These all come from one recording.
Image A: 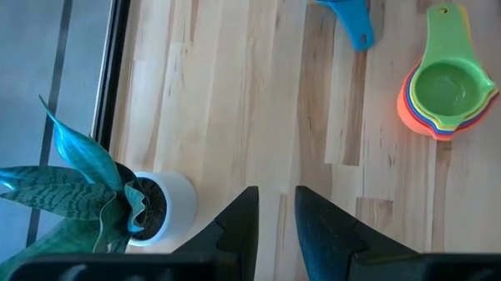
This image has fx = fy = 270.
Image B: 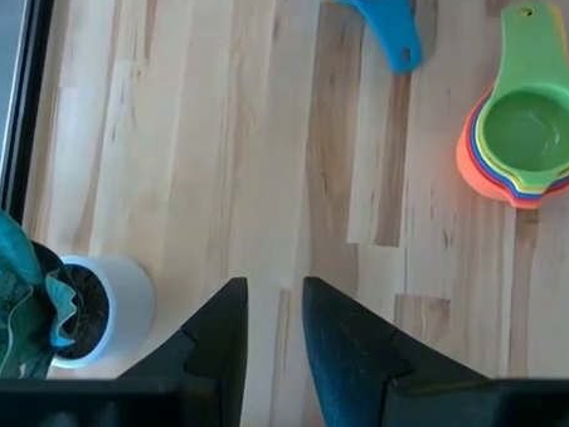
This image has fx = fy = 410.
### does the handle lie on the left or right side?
Right.

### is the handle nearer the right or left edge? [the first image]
Right.

